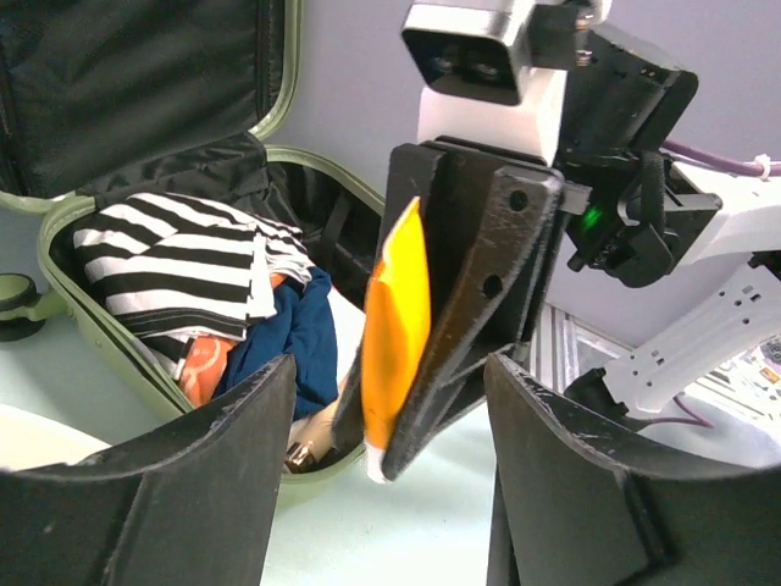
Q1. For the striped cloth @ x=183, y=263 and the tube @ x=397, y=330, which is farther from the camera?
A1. The striped cloth

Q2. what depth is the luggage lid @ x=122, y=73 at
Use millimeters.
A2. 495 mm

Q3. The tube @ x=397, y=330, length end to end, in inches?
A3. 4 in

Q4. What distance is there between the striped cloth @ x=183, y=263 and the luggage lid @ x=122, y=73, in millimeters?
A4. 220 mm

